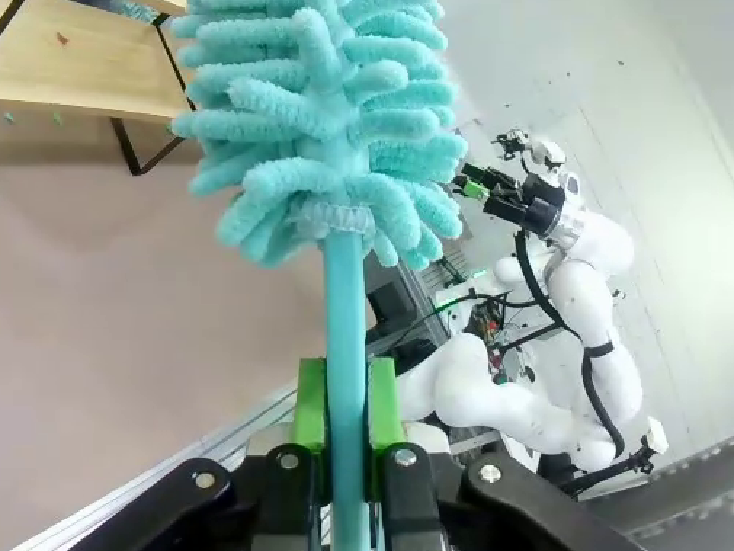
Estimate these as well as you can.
Find the depth of the spot at pixel (349, 500). [centimetres] No need to be exact. Say it as you would aloud. twelve centimetres
Taking depth into account, what's the distance between the spot at pixel (349, 500) and the spot at pixel (615, 83) in centimetres? No need to be exact. Say it as you would aloud. three hundred sixty-seven centimetres
Work out how far the spot at pixel (414, 468) is from the spot at pixel (239, 74). [centimetres] No need to be exact. Say it as you would aloud. nine centimetres
is the spot at pixel (657, 80) behind the spot at pixel (414, 468) depth-wise
(yes/no) yes
The spot at pixel (615, 83) — depth in centimetres? No need to be exact. Say it as you would aloud. three hundred eleven centimetres
which is deeper the spot at pixel (9, 544) or the spot at pixel (239, 74) the spot at pixel (9, 544)
